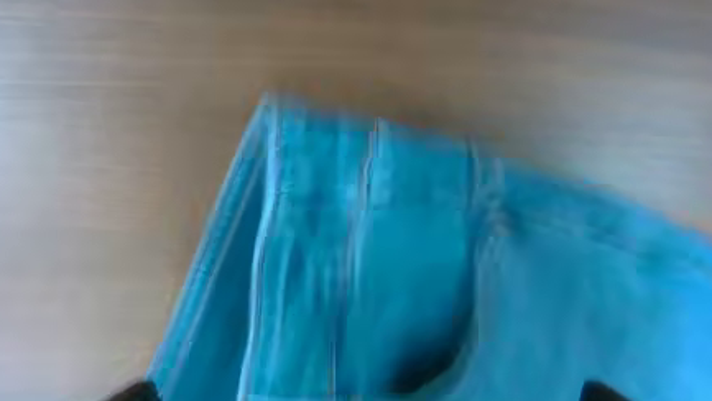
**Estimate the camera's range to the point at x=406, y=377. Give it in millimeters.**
I'd estimate 235 mm.

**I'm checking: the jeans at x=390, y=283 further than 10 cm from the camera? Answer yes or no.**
yes

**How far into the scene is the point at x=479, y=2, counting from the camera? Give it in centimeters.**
The depth is 21.7 cm.

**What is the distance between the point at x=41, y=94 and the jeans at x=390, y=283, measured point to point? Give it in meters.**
approx 0.144 m

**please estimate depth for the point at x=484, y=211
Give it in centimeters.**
Its depth is about 23.1 cm.

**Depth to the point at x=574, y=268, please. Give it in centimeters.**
That's 25.0 cm.

